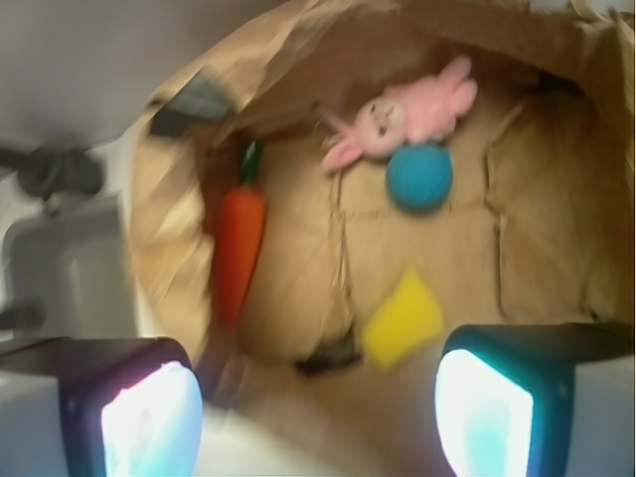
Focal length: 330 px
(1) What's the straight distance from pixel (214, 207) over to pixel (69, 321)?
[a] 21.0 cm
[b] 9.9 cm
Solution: [a] 21.0 cm
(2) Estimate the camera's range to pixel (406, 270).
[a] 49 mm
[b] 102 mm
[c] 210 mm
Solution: [c] 210 mm
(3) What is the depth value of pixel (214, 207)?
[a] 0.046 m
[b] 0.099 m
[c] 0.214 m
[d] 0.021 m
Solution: [c] 0.214 m
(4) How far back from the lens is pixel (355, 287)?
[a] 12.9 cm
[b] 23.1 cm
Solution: [b] 23.1 cm
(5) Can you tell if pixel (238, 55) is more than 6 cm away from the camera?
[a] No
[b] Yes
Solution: [b] Yes
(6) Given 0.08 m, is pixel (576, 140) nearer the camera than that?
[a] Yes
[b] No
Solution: [b] No
